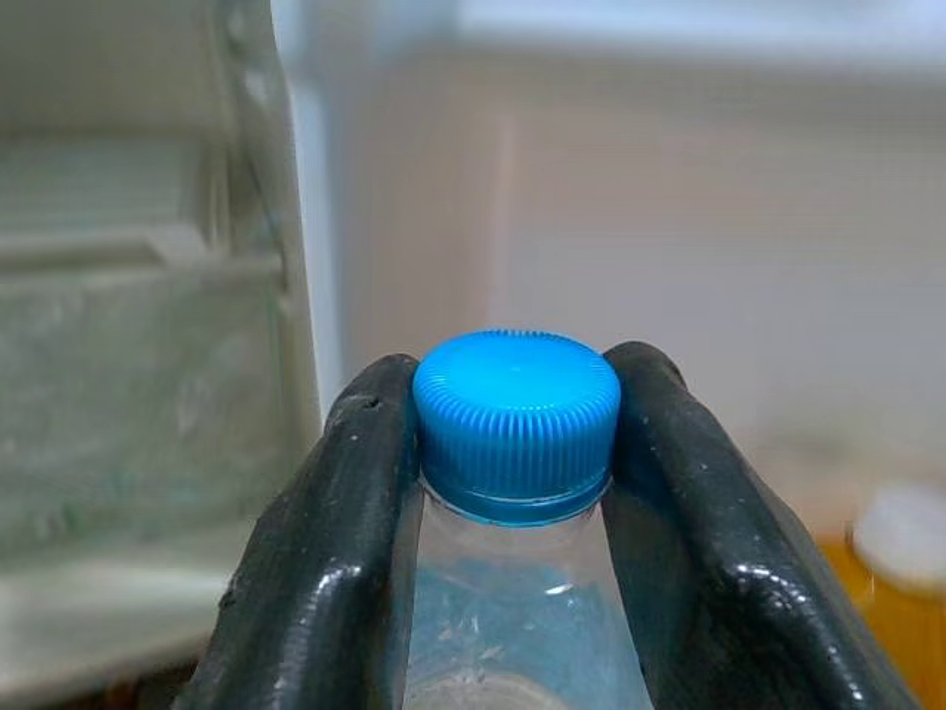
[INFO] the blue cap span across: 0.026 metres
